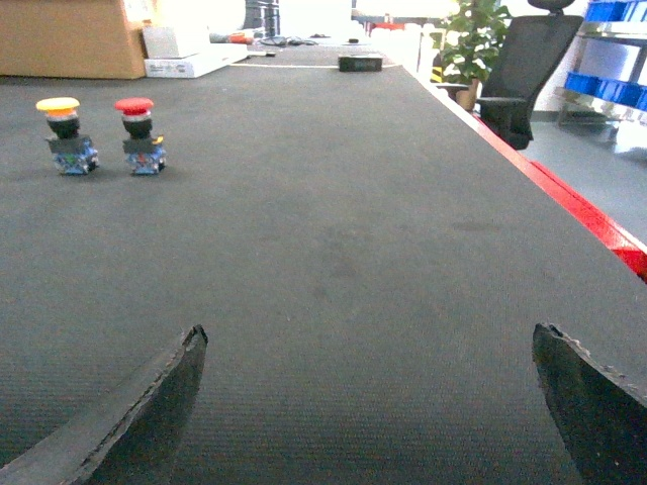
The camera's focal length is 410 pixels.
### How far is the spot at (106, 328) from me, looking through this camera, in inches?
9.9 in

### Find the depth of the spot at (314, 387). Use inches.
8.7 in

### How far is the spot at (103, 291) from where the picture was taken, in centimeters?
28.0 cm

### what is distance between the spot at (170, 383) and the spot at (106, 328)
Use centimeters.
20.2 cm

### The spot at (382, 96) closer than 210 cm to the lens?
yes

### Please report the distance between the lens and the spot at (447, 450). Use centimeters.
19.7 cm

